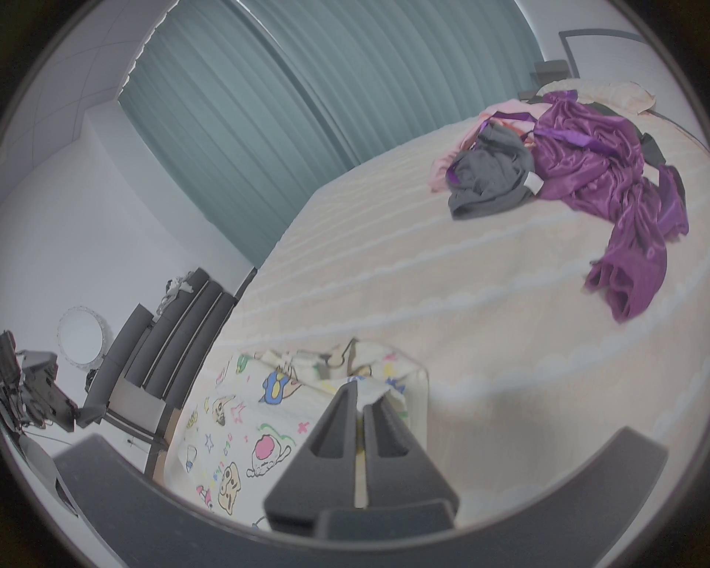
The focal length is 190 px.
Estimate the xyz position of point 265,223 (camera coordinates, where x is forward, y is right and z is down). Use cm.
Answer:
(175.8, -88.6, -60.5)

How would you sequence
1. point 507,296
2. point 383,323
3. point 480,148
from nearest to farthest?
1. point 507,296
2. point 383,323
3. point 480,148

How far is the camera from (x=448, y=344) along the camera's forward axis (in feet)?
0.47

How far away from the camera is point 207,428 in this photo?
0.15 metres

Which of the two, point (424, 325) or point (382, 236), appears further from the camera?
point (382, 236)

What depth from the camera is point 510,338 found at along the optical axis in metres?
0.12

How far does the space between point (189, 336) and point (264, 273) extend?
4.664 feet

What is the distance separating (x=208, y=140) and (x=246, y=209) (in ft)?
2.43

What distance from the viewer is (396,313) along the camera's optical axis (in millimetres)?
193

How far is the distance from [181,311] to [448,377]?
1.93m

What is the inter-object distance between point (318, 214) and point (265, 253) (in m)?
1.63

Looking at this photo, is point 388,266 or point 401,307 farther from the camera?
point 388,266

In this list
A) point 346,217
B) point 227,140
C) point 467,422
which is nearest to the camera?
point 467,422

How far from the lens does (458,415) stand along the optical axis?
10.3 centimetres

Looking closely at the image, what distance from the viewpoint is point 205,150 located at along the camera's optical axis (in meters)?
1.19

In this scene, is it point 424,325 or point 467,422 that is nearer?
point 467,422

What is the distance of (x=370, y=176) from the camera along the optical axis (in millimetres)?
672

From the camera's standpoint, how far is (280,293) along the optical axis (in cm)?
37.8

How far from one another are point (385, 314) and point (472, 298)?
8.8 cm

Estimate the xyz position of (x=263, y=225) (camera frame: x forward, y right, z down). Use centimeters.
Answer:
(177.1, -91.6, -59.1)

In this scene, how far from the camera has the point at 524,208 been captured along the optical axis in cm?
18.3

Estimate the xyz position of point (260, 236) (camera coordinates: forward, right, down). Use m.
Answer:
(1.864, -0.991, -0.507)

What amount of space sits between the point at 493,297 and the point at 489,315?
0.064ft
